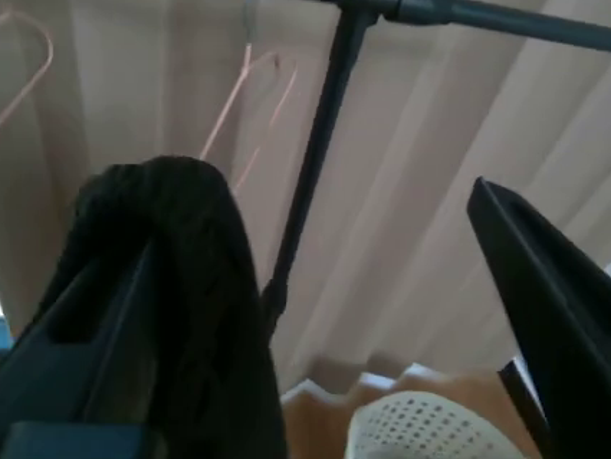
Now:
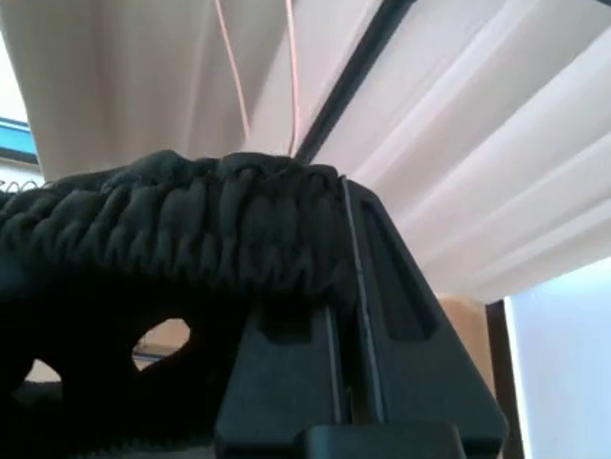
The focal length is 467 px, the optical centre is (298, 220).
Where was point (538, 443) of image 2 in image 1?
out of view
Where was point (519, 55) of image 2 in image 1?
[447, 115]
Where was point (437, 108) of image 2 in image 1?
[393, 181]
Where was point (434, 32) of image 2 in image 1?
[371, 113]
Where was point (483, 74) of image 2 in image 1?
[422, 139]
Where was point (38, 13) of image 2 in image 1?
[10, 181]
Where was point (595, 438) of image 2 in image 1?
out of view
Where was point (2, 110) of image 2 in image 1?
out of view
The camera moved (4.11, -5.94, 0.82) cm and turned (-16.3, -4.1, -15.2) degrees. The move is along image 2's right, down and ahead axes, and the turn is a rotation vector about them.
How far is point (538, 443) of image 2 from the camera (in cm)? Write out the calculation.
In image 1: out of view, so can't triangulate
Estimated depth ≈ 135.2 cm
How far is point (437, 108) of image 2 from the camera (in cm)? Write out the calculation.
In image 1: (393, 181)
Lens distortion: small
Corrected for the turn = (393, 181) rotated by (16.3, 4.1, 15.2) degrees = (461, 74)
Parallax in y = 74 - 108 = -34 px
Pixels from centre = 74 - 220 = -146 px
Depth = (focal length * move down - pixels from centre * move ahead) / parallax = (467 * (-5.94) - (-146) * 0.82) / (-34) = (-2773.98 - (-119.72)) / (-34) = -2654.26 / (-34) = 78.1 cm
